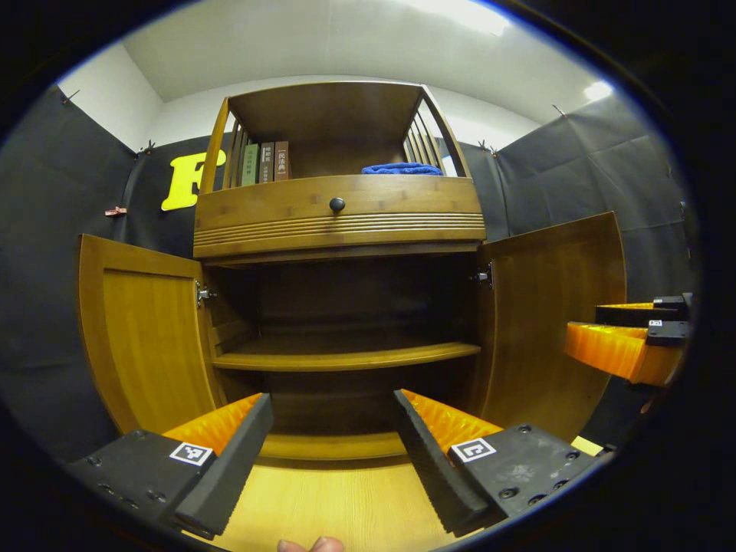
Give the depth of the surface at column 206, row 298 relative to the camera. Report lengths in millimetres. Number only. 388
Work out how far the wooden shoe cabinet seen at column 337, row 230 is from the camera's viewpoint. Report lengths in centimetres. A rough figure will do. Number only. 40
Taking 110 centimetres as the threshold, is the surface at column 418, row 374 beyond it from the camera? No.
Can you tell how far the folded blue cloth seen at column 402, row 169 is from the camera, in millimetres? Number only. 497
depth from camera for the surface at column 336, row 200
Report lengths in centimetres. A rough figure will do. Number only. 38
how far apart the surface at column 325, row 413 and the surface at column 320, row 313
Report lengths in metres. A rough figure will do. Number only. 0.37
